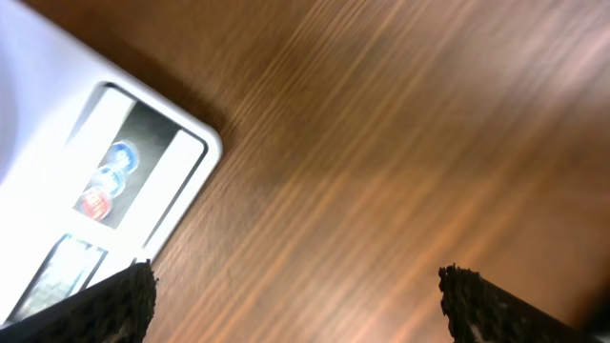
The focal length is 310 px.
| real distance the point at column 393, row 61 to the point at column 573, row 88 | 11.3 centimetres |
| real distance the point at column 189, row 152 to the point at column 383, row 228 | 12.1 centimetres |
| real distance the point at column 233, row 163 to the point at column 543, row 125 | 18.8 centimetres |
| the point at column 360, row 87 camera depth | 17.5 centimetres |
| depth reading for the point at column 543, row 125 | 18.7 centimetres |
